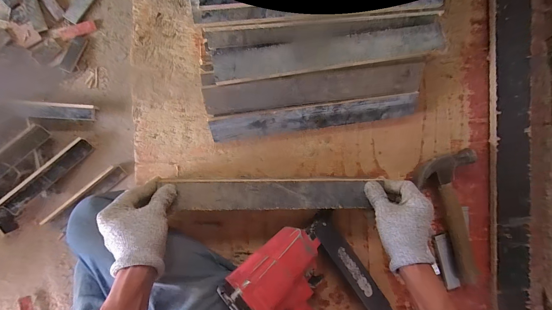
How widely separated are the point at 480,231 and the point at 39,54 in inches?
63.05

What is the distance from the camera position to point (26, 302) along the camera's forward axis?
3.631 ft

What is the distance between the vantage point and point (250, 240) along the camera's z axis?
0.471 m

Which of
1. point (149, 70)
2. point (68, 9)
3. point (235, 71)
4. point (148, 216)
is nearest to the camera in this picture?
point (148, 216)

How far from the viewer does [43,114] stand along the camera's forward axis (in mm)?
994

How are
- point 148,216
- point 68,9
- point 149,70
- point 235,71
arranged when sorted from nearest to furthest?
point 148,216, point 235,71, point 149,70, point 68,9

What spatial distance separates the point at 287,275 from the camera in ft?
1.189

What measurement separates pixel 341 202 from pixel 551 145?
0.461m

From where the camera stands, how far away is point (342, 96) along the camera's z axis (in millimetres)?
419

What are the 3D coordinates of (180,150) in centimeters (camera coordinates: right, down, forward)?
(-17.8, -0.8, 45.8)

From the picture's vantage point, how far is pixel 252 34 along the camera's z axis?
0.387m

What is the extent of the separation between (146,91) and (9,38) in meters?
1.101

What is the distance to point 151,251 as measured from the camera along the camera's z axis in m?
0.314

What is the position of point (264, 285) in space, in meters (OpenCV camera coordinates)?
(-0.016, 0.184, 0.345)

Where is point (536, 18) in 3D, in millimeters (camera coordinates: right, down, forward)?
(487, -255, 458)

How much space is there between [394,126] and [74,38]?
1.290 meters

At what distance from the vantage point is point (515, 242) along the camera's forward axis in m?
0.460

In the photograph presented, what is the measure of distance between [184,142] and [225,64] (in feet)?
0.552

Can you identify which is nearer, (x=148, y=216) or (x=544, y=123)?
(x=148, y=216)

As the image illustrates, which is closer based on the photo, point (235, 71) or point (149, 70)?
point (235, 71)

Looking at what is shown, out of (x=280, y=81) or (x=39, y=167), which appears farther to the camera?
(x=39, y=167)

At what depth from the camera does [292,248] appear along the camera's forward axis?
1.237ft

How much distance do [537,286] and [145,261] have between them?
0.763 m
